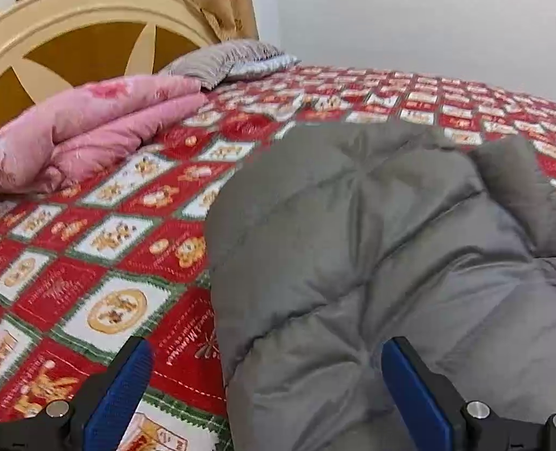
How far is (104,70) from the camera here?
1.04 metres

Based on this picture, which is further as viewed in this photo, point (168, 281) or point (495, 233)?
point (168, 281)

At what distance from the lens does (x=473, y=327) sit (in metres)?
0.10

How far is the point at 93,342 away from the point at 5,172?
1.379ft

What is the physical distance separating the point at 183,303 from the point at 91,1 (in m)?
1.26

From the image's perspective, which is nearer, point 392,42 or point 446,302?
point 446,302

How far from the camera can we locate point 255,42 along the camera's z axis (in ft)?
4.46

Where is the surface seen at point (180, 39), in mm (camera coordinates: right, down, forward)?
(-445, -885, 1333)

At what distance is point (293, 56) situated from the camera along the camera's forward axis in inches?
58.48

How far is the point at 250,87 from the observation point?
41.77 inches

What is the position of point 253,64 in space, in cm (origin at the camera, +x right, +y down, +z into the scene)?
(-9.3, -66.0, 123.4)

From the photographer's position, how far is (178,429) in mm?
158

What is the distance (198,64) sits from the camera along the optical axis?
1132 mm

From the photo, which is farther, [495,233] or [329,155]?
[329,155]

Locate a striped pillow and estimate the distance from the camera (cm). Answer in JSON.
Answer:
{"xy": [230, 59], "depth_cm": 121.0}

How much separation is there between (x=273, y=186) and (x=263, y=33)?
6.976 feet

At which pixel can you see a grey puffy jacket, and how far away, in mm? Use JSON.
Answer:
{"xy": [370, 256], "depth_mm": 144}

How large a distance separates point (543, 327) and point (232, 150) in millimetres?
519

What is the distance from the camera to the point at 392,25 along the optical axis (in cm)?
175.9

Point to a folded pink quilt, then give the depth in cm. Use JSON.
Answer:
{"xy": [73, 132], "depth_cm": 50.7}

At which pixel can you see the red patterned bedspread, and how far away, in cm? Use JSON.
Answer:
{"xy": [100, 283], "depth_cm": 28.0}
